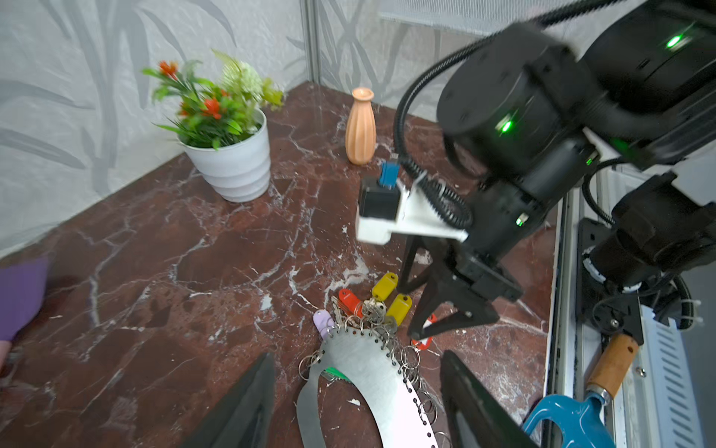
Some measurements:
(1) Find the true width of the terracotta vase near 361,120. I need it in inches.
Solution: 2.1in
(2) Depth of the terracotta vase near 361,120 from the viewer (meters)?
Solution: 0.457m
